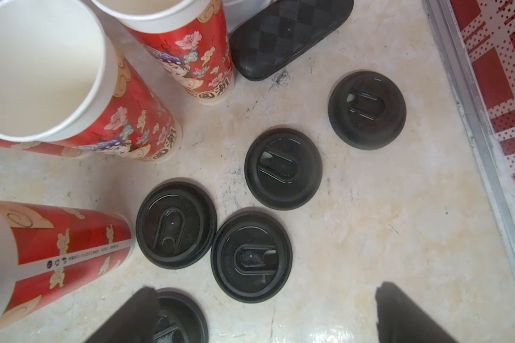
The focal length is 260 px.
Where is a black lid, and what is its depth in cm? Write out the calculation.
Location: (367, 101)
Endpoints: (338, 82), (394, 138)
Span in pixels = sqrt((394 - 338)**2 + (138 - 82)**2) = 79 px
Physical span ~ 8.7 cm
Distance from the camera = focal length * physical span / span in pixels = 260 * 8.7 / 79 = 28.6 cm
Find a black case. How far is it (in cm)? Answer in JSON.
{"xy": [296, 22], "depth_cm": 30.2}
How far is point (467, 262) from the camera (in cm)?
28.7
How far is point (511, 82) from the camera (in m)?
0.326
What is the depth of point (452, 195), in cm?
30.0
